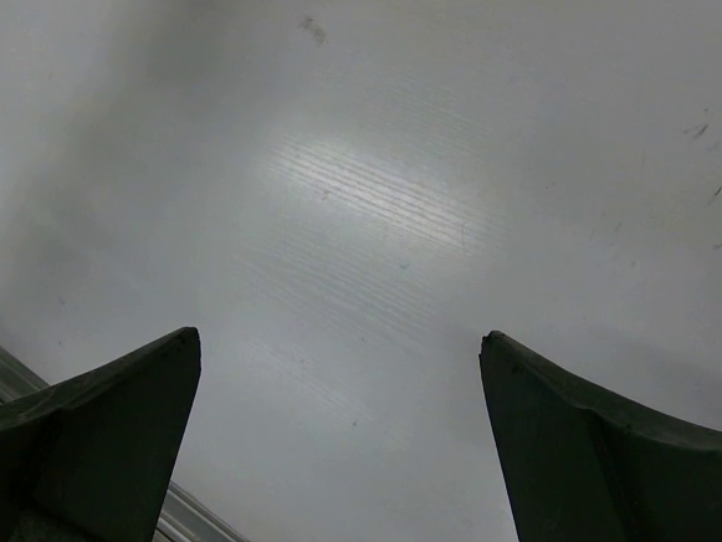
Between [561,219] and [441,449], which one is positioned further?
[441,449]

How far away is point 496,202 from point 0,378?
0.516m

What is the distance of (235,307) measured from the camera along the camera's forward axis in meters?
0.387

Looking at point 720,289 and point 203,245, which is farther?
point 203,245

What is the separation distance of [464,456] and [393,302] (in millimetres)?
113

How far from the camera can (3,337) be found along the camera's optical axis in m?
0.491

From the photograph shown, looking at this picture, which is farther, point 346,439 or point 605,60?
point 346,439

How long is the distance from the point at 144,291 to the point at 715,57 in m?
0.435

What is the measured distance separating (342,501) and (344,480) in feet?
0.054

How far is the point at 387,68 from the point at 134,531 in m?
0.314

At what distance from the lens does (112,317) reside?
17.13 inches

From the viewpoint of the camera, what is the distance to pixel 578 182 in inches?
11.70

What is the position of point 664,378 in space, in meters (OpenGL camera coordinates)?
(0.177, -0.063, -0.282)

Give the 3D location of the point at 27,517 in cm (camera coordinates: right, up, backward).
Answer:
(-5.0, -3.7, -7.2)

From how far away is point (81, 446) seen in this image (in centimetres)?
8.6

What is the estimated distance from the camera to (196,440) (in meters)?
0.403

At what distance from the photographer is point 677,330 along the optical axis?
27.9 centimetres

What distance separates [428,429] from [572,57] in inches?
10.05

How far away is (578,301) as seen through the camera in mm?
298

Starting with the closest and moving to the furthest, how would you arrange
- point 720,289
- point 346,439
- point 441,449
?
point 720,289 → point 441,449 → point 346,439

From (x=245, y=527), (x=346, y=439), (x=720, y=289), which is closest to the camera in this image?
(x=720, y=289)

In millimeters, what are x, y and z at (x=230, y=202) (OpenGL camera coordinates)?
(-104, 55, -388)

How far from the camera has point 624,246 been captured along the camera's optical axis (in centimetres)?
28.9
